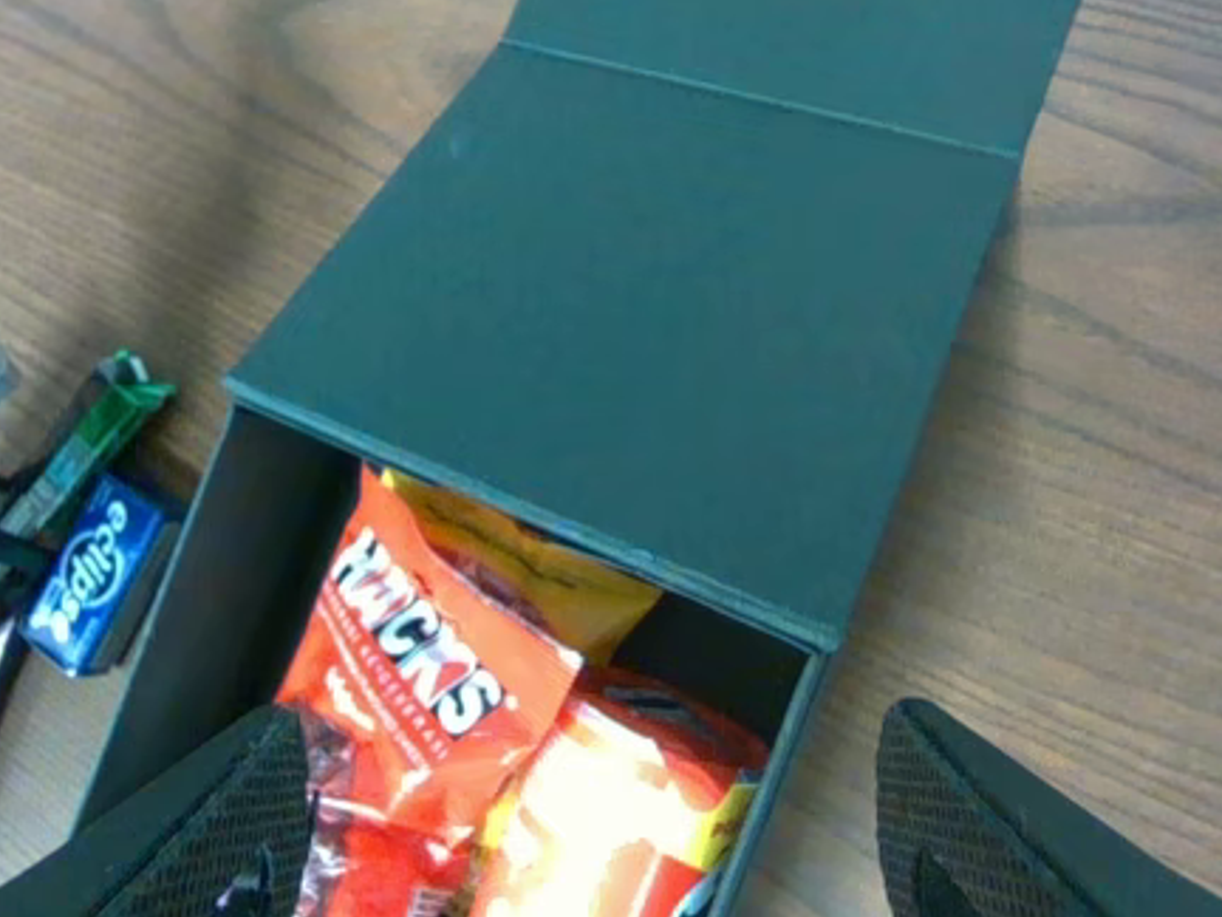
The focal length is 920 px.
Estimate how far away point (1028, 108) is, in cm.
30.3
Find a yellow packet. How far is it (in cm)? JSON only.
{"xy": [527, 570], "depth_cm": 31.0}
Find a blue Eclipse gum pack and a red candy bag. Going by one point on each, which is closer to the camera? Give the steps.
Blue Eclipse gum pack: at (83, 621), depth ~ 36.9 cm
Red candy bag: at (428, 683), depth ~ 27.4 cm
Depths: 27.4 < 36.9
Answer: red candy bag
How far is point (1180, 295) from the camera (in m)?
0.28
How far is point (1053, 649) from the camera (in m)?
0.28
